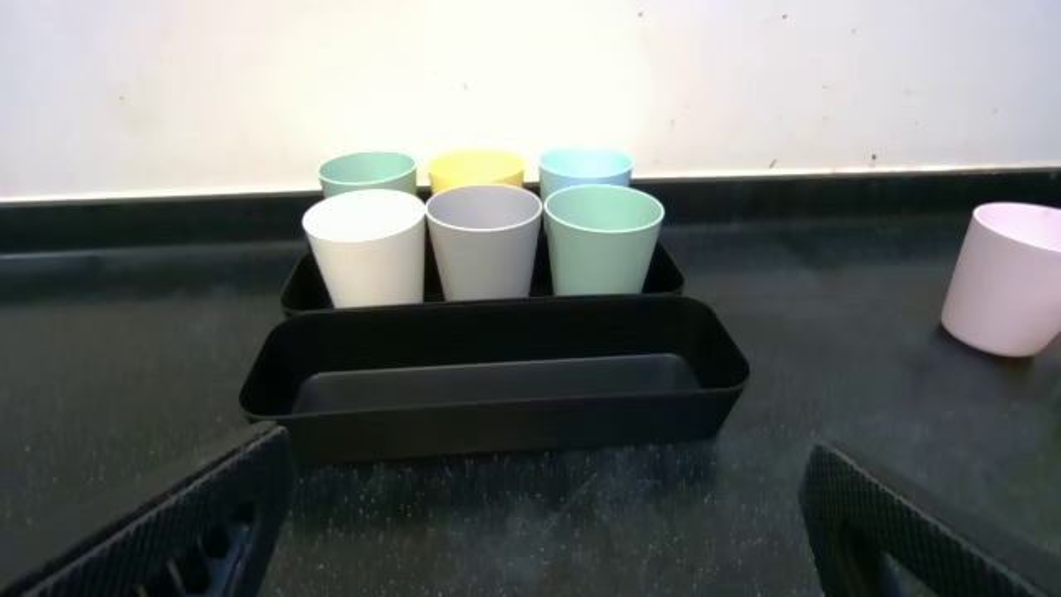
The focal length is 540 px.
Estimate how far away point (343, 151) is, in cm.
51.7
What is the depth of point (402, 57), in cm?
47.8
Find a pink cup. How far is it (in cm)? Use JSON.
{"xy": [1005, 279], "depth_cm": 34.4}
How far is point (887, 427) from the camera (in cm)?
31.2
